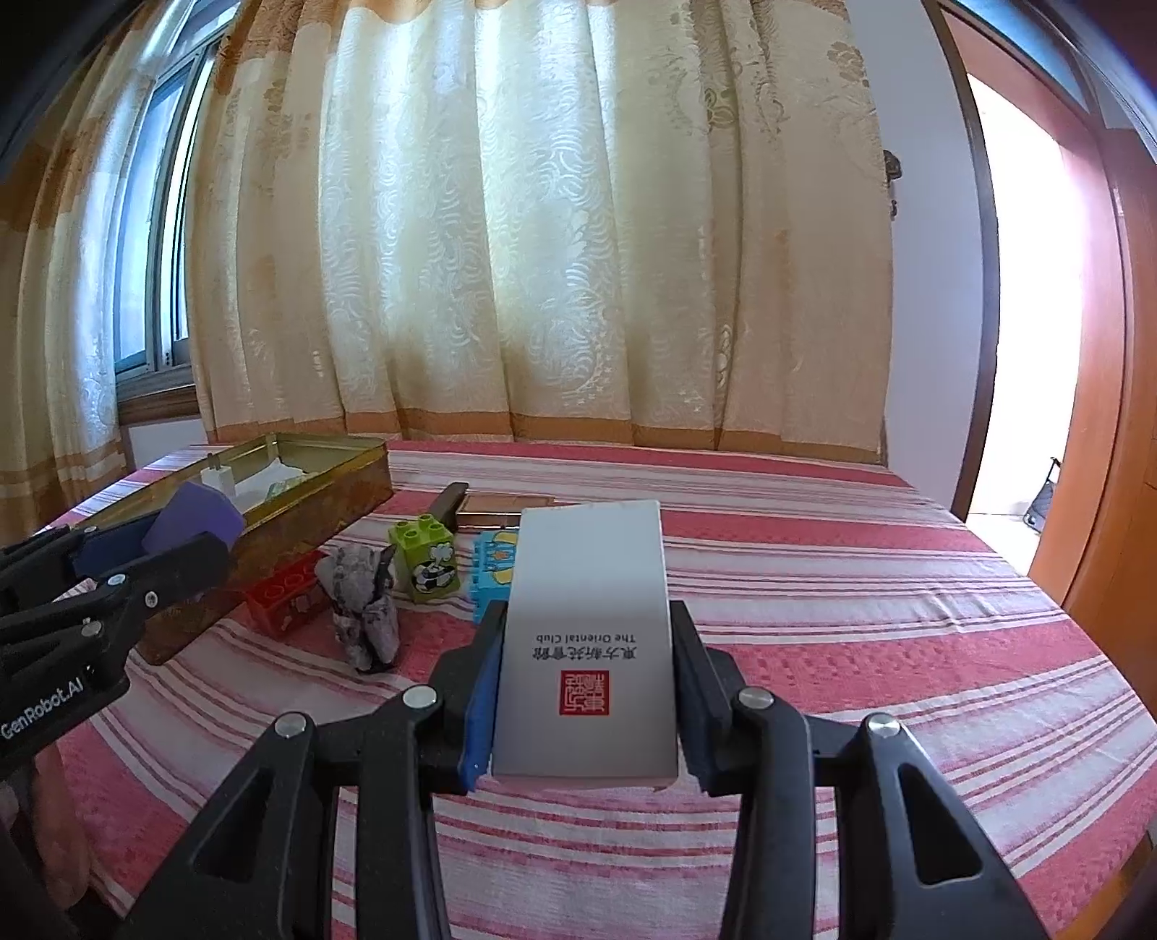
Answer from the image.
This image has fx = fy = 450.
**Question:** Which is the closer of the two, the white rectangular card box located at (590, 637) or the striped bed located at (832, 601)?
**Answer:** white rectangular card box

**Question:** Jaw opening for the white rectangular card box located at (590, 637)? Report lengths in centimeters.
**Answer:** 3.9

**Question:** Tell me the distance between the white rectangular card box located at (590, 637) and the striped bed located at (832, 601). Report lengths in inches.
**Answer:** 8.8

